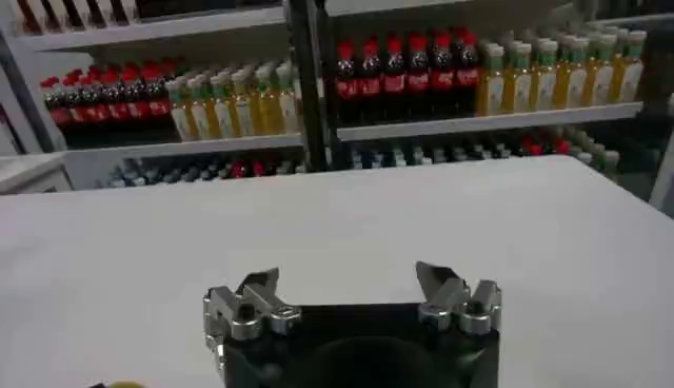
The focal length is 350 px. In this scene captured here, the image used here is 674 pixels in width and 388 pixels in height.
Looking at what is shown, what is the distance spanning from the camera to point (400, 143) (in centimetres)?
129.4

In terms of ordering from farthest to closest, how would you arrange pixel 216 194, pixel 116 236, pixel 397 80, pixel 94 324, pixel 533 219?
pixel 397 80, pixel 216 194, pixel 116 236, pixel 533 219, pixel 94 324

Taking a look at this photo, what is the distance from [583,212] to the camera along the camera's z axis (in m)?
0.444

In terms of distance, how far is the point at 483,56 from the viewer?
103.3cm

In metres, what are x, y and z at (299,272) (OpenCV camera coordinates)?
(-0.046, 0.080, 0.391)

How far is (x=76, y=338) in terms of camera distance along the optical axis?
0.332 metres

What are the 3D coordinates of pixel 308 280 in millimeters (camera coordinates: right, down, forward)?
(-36, 86, 376)

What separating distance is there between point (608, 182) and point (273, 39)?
1.160m

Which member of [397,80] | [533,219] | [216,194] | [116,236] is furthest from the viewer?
[397,80]

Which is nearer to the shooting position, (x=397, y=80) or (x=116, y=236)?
(x=116, y=236)

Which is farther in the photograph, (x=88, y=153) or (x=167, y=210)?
(x=88, y=153)

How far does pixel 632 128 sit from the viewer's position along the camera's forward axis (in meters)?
1.067

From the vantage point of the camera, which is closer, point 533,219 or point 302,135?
point 533,219

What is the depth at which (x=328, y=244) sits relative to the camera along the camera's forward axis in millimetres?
435

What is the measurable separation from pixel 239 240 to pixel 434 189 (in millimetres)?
298

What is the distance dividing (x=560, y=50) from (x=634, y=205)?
761 mm

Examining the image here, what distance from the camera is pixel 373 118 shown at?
110.5 cm

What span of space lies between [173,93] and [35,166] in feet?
1.386

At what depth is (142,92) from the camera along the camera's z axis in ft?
3.690

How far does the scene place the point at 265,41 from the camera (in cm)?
129.3

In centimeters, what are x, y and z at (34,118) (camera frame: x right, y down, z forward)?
(-161.8, -43.2, 181.9)

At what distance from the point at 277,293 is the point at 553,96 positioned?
104.9cm

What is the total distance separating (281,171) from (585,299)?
1043mm
